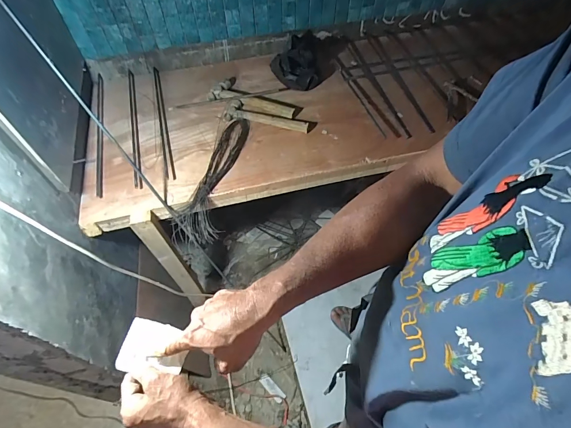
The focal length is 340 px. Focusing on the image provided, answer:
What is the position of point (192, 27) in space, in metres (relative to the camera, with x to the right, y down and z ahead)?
(-0.350, -0.703, 1.268)

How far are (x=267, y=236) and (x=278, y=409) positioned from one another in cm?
77.4

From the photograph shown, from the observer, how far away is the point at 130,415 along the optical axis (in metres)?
0.400

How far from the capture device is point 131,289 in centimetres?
114.3

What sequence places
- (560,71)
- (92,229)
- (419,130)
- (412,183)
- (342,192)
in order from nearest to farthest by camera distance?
(560,71) → (412,183) → (92,229) → (419,130) → (342,192)

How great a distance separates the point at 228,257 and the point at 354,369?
4.165ft

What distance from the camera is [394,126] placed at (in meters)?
1.064

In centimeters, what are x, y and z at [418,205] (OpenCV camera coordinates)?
(14.9, -0.9, 37.7)

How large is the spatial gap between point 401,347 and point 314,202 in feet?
4.772

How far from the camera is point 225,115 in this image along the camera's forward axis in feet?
3.651

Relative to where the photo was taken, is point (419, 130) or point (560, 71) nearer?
point (560, 71)

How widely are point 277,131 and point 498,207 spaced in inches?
35.25

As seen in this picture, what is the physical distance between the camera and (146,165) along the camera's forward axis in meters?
1.014

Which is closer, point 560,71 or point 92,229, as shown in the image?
point 560,71

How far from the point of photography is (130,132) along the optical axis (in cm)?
112.1

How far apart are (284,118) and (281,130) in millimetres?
48

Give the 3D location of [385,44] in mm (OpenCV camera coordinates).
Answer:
(419, -713, 1413)

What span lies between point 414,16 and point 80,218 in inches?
55.83

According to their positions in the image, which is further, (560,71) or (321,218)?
(321,218)

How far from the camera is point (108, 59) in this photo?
1.273 metres

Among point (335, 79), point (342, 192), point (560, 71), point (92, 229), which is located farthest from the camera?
point (342, 192)

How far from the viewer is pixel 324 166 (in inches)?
38.42

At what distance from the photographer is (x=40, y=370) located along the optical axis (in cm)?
75.9
